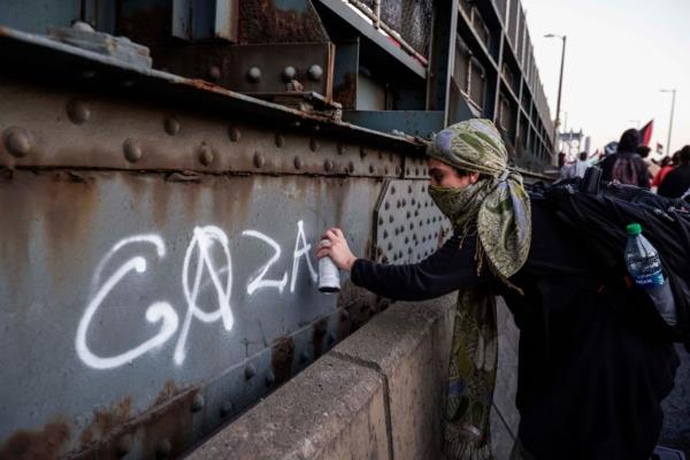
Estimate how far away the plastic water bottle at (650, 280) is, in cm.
167.7
